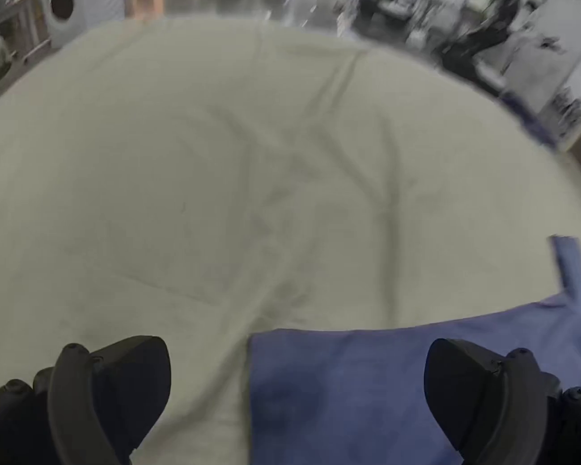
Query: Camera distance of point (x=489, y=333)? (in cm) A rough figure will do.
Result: 19
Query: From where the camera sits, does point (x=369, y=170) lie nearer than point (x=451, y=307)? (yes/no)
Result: No.
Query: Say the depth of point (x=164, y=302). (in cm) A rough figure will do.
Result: 17
